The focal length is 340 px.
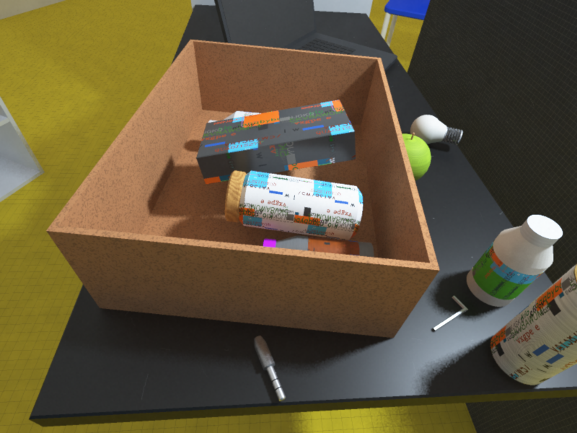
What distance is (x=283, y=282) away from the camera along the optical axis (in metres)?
0.285

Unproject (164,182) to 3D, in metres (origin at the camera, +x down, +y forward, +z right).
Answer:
(-0.046, 0.471, -0.171)

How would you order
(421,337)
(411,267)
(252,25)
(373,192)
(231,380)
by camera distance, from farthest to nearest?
(252,25)
(373,192)
(421,337)
(231,380)
(411,267)

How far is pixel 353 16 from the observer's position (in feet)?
3.444

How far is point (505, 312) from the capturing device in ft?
1.219

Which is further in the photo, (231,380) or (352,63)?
(352,63)

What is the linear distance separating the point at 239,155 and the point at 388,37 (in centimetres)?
227.7

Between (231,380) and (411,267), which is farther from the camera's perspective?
(231,380)

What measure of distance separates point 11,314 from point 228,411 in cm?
103.6

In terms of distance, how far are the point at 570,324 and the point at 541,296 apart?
33 millimetres

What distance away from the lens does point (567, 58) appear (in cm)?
60.7

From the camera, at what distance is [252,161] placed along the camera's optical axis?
38.1 centimetres

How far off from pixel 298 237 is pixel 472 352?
20.8 centimetres

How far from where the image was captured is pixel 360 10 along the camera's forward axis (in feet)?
3.527

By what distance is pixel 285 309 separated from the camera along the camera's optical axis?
1.046 feet

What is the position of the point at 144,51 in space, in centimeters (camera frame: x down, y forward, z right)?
(-112.0, 230.8, -97.8)

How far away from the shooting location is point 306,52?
0.528 metres

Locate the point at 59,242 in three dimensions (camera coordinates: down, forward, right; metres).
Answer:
(0.021, 0.268, -0.181)

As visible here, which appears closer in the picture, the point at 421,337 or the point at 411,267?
the point at 411,267

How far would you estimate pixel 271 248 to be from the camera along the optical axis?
0.854 ft

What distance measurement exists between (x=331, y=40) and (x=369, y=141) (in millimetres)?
476

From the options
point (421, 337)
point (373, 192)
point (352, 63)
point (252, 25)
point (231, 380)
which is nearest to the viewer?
point (231, 380)

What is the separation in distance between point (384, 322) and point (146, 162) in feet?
1.049
